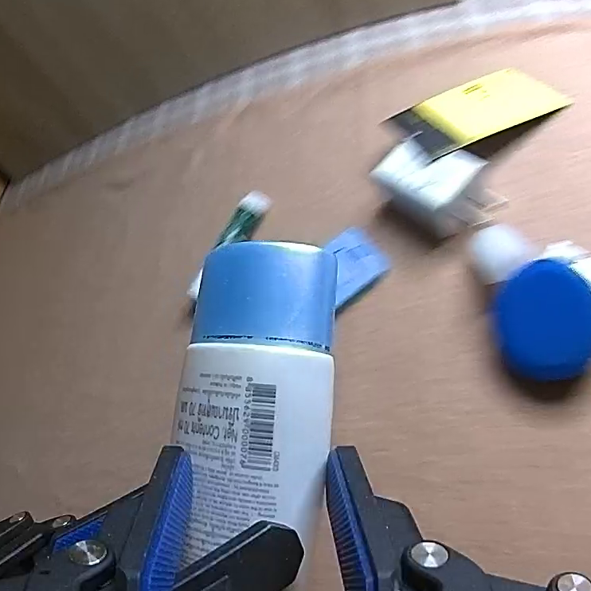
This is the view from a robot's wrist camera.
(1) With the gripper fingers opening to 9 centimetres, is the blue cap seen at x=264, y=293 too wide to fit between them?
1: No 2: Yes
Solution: 1
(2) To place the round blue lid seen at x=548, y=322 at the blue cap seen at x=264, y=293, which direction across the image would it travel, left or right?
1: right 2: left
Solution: 2
